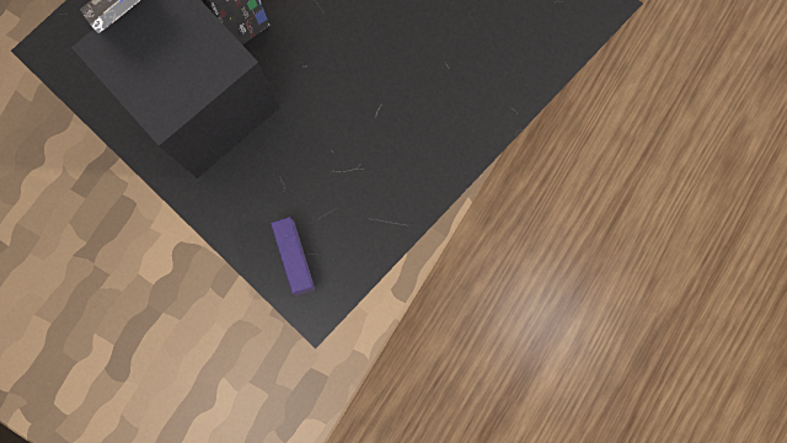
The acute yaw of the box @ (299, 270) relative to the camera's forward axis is 19 deg.
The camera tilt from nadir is 10 deg.
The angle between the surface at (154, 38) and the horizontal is 0 deg.
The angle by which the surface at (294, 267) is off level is 0 deg.
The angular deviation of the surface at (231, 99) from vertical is 0 deg.
